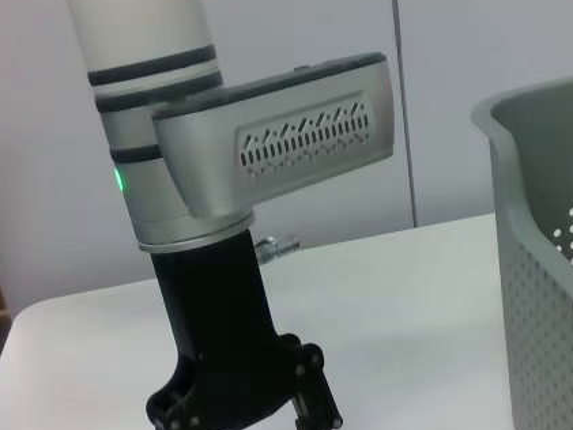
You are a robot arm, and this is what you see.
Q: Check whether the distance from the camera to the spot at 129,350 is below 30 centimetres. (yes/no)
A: no
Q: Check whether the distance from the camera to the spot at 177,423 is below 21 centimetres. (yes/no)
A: no
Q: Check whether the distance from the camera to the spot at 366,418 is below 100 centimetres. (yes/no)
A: yes
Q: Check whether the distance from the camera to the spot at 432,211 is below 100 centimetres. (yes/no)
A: yes
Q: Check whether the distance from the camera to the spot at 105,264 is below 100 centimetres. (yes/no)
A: yes
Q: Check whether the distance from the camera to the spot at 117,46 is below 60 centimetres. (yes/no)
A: yes
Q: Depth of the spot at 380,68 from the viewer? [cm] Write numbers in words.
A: thirty-six centimetres
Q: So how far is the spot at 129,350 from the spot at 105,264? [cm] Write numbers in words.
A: seventeen centimetres
